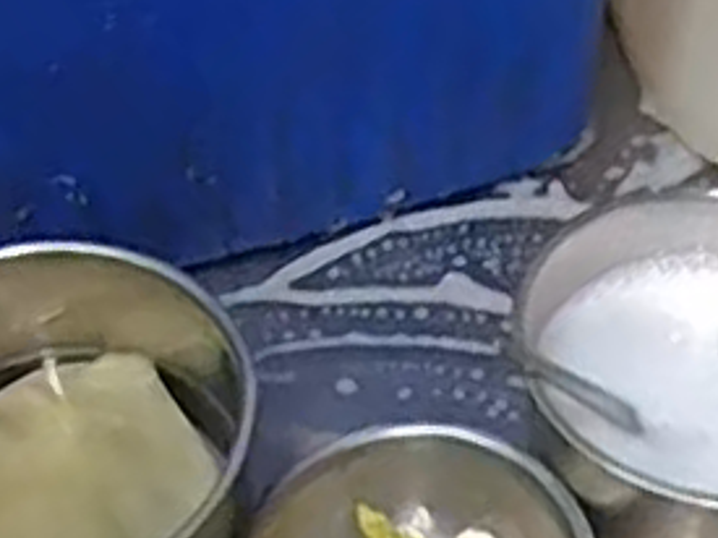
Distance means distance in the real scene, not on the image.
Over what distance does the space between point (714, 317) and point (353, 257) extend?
0.22 metres

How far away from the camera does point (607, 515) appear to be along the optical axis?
0.67 metres

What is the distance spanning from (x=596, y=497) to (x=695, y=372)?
8.6 centimetres

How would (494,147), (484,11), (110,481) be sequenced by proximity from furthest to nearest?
(494,147) > (484,11) > (110,481)

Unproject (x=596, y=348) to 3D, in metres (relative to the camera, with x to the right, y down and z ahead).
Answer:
(0.112, 0.038, 0.714)

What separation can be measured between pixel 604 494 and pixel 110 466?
22.6 cm

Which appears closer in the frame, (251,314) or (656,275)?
(656,275)

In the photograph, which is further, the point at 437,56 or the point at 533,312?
the point at 437,56

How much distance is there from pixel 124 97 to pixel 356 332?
184 millimetres

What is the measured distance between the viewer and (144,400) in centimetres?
71.0

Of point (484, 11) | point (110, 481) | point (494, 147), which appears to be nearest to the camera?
point (110, 481)

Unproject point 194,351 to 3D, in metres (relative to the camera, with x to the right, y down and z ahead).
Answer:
(-0.084, 0.042, 0.759)

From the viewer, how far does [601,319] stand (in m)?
0.72

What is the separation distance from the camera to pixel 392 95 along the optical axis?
31.24 inches

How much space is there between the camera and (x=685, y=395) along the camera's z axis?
27.45 inches

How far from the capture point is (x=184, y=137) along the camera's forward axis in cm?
76.2

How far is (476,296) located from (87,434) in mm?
245

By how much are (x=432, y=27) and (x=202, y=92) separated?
0.402ft

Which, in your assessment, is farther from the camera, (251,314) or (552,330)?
(251,314)

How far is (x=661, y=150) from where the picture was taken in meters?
0.91

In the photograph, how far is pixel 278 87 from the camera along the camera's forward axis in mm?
756

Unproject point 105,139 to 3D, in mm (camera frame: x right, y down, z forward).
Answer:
(-128, -65, 751)

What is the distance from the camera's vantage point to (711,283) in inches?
29.05
